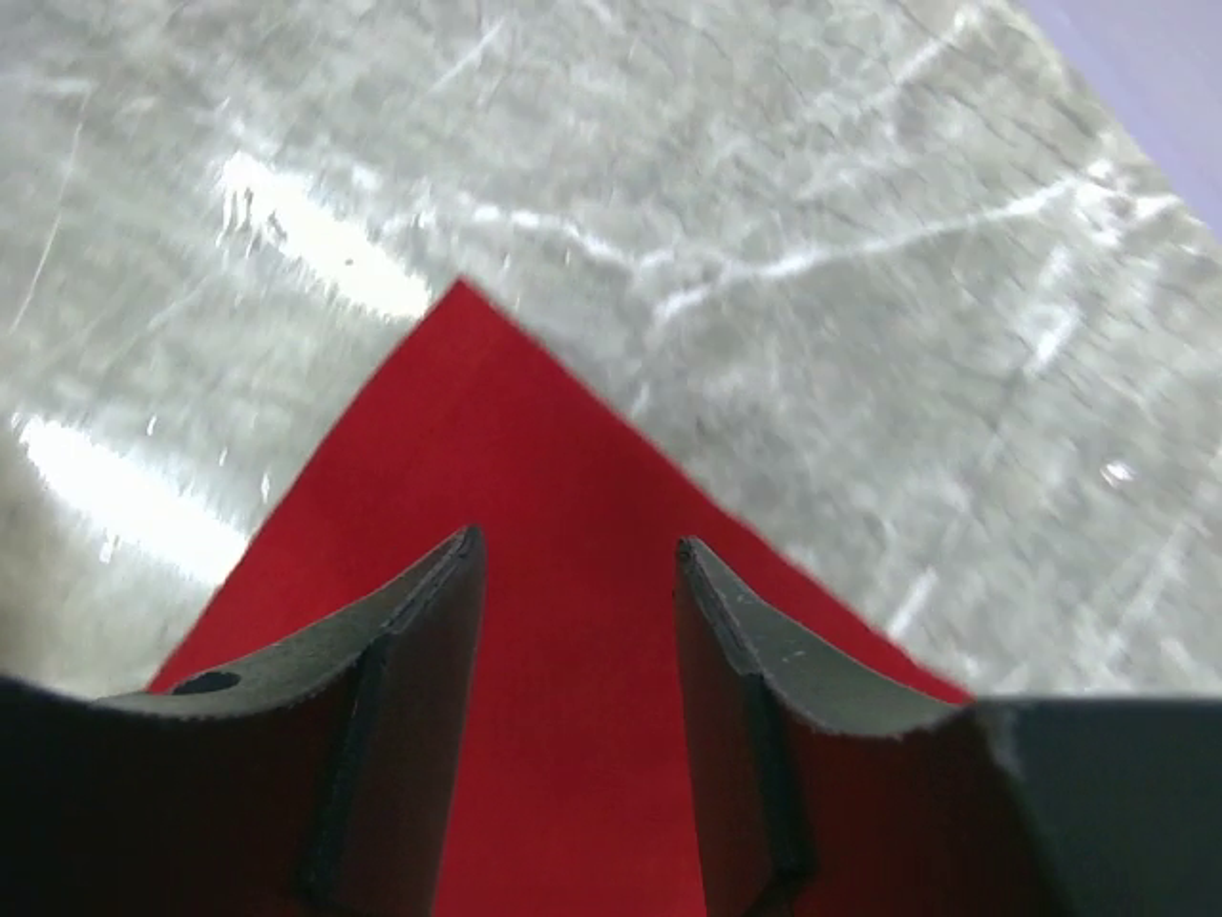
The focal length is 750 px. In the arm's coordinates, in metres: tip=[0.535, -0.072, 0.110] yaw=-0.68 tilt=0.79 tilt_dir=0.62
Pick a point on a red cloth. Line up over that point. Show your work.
Red cloth: pixel (468, 428)
Where the gripper would land: (517, 484)
Gap right in the picture ≈ -0.014 m
Gap up in the picture ≈ 0.018 m
Picture right, in the arm's axes = (cos(yaw), sin(yaw)) = (cos(-0.68), sin(-0.68)) = (0.778, -0.629)
Picture up, in the arm's axes = (-sin(yaw), cos(yaw)) = (0.629, 0.778)
Move = gap right × picture right + gap up × picture up = -0.014 × (0.778, -0.629) + 0.018 × (0.629, 0.778) = (0.000, 0.023) m
New position = tip + move = (0.535, -0.072) + (0.000, 0.023) = (0.535, -0.049) m
Distance to move = √(0.000² + 0.023²) = 0.023 m
Already lined up (within 0.02 m)? 0.023 ≥ 0.02, so no
